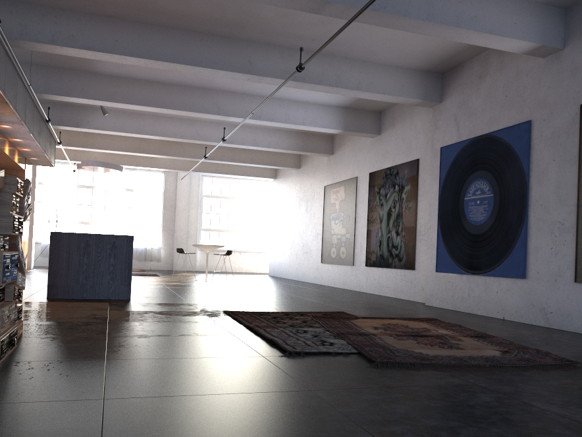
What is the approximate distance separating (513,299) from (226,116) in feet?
22.0

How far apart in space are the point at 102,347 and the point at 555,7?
21.3 feet

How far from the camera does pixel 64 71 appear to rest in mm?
10978

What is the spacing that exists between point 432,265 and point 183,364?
669cm

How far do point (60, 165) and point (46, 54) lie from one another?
479 inches

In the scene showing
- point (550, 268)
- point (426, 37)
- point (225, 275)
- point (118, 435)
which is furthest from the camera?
point (225, 275)

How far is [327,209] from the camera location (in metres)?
15.7

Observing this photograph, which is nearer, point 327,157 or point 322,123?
point 322,123

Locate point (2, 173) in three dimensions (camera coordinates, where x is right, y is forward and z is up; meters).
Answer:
(-1.98, 4.16, 0.30)

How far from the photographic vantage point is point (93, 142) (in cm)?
1661

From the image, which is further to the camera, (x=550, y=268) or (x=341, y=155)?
(x=341, y=155)

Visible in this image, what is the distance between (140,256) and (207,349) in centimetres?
1810

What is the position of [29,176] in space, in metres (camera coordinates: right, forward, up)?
(-6.19, 14.29, 0.97)

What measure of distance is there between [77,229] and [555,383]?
20.4 metres

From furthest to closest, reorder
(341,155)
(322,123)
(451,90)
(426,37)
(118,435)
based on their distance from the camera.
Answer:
(341,155) → (322,123) → (451,90) → (426,37) → (118,435)

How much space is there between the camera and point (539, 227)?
734cm

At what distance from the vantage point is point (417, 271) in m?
10.8

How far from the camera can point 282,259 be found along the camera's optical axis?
19653 mm

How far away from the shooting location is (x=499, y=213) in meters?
8.14

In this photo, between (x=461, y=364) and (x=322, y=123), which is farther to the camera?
(x=322, y=123)

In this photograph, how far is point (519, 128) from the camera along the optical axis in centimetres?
786

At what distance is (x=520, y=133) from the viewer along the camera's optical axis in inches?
308

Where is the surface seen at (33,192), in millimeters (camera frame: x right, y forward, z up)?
(-7957, 18672, 802)
